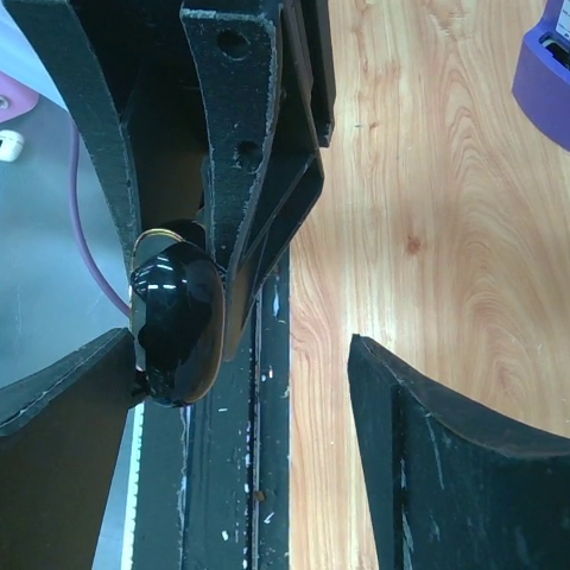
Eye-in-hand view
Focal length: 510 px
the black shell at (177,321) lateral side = left
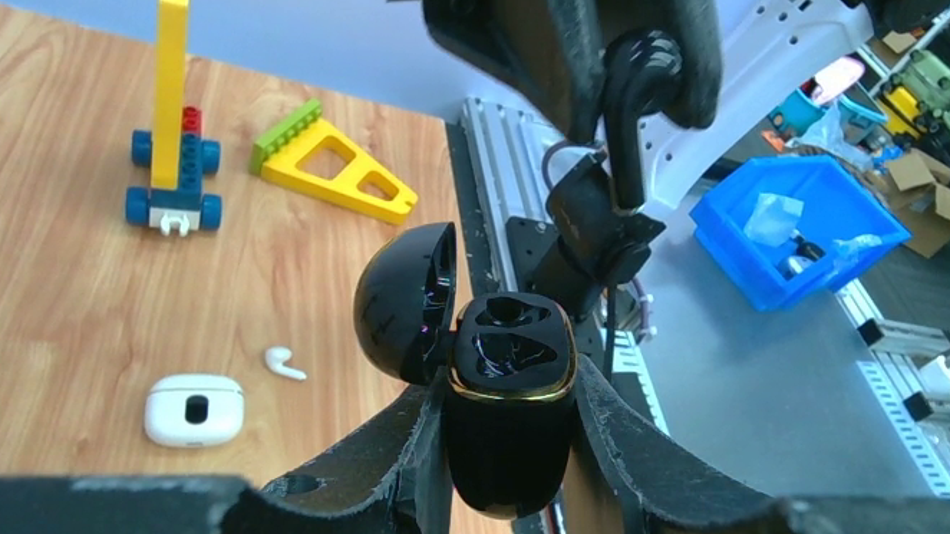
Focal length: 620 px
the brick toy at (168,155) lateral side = left
